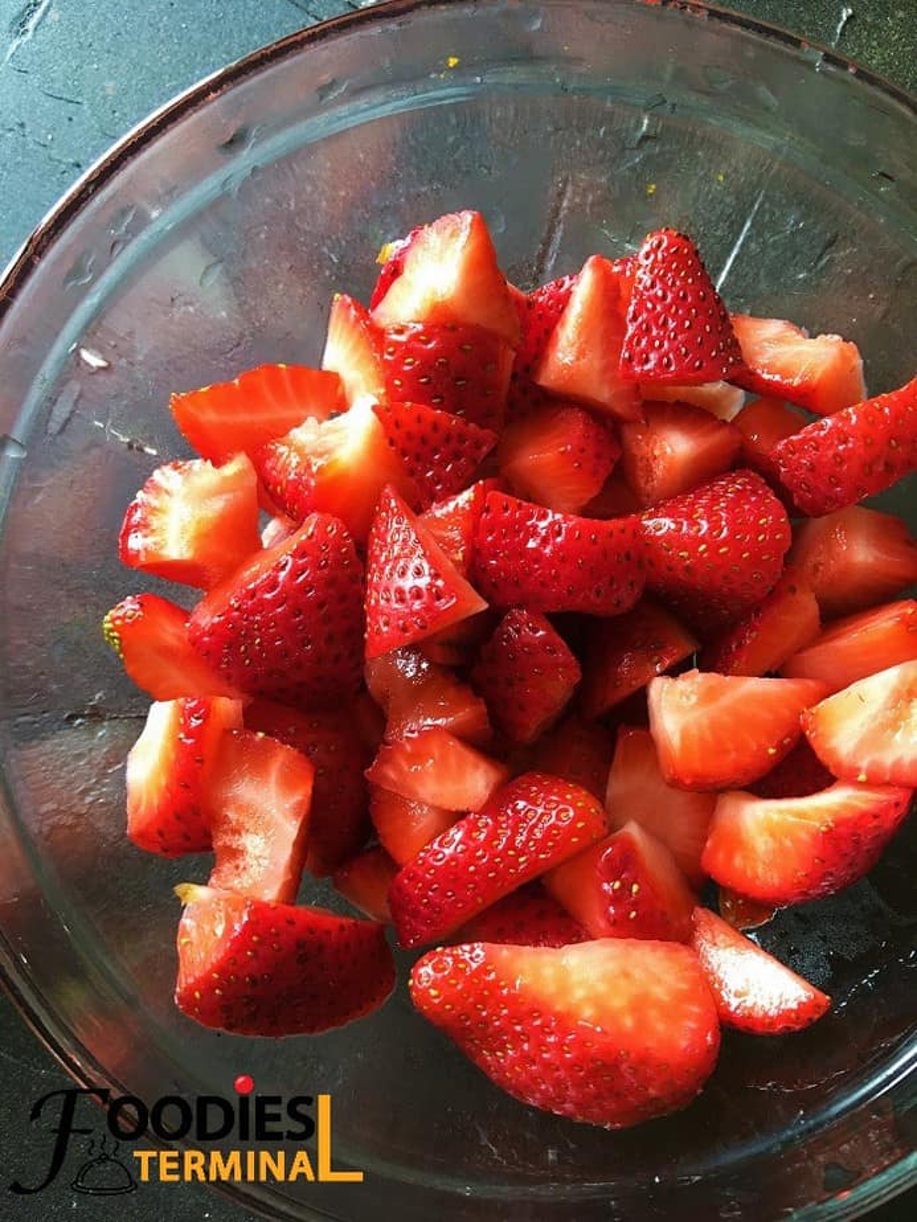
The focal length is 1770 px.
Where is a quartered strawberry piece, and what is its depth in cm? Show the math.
Pixel: (577, 1022)
Edges: (410, 991), (717, 1049)
Apparent size = √((717 − 410)² + (1049 − 991)²) = 312 px
Physical size ≈ 4.2 cm
Distance = focal length × physical size / apparent size = 1770 × 4.2 / 312 = 23.8 cm
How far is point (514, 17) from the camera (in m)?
0.274
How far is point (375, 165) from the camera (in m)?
0.284
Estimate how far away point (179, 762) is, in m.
0.247
